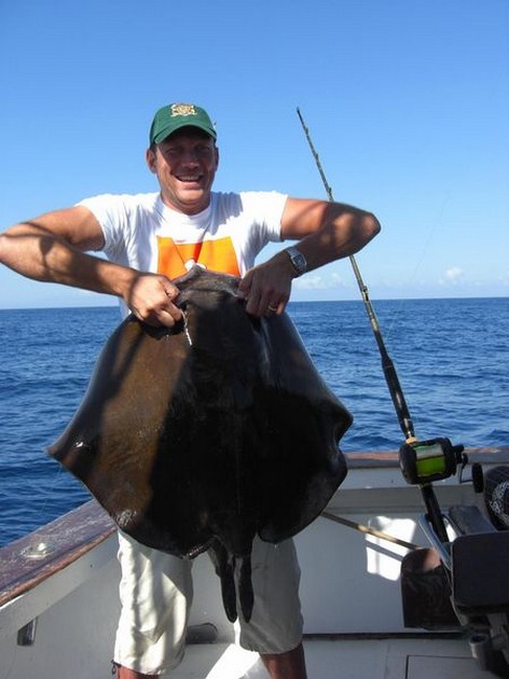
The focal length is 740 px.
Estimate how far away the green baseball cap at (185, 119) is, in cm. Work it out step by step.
Opposite edges: (149, 133), (214, 127)
True span ≈ 16.8 cm
Span in pixels = sqrt((214 - 149)^2 + (133 - 127)^2) = 65 px
Distance from the camera = focal length * true span / span in pixels = 740 * 16.8 / 65 = 191.3 cm
